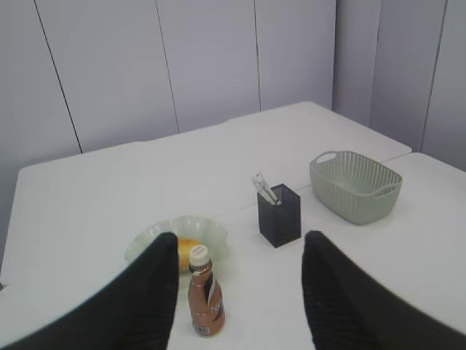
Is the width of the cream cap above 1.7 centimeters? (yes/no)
yes
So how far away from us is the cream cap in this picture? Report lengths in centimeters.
54.3 centimeters
